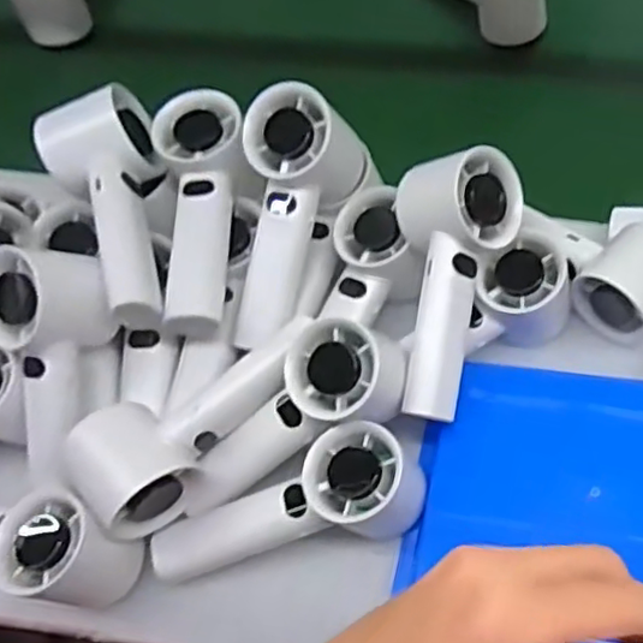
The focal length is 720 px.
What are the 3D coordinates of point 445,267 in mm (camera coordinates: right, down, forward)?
(73, -30, 417)

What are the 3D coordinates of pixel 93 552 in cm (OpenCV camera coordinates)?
(-11.8, 12.6, 41.0)

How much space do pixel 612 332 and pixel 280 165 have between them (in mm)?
230

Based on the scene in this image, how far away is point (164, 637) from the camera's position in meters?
0.424

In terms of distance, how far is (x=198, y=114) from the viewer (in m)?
0.511

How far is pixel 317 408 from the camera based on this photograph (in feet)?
1.339

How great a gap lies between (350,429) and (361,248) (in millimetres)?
128

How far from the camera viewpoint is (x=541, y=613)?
200 mm

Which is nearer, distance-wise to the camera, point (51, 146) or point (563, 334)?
point (563, 334)

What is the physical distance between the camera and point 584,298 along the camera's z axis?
1.446ft

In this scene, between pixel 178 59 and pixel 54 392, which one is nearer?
pixel 54 392

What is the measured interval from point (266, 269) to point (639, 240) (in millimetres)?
233

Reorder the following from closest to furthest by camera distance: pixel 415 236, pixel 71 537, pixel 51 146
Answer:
pixel 71 537 → pixel 415 236 → pixel 51 146

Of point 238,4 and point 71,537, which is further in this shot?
point 238,4

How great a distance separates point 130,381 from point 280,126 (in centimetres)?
18.1

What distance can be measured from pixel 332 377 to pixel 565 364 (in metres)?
0.160

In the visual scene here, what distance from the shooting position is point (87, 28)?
779mm

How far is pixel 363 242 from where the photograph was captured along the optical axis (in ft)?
1.553

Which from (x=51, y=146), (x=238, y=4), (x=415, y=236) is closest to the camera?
(x=415, y=236)

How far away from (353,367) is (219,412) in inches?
3.25

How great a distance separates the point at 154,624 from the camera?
1.399 feet

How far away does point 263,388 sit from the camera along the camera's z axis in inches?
16.99

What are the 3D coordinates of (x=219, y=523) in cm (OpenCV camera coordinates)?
(-5.5, 11.7, 42.3)
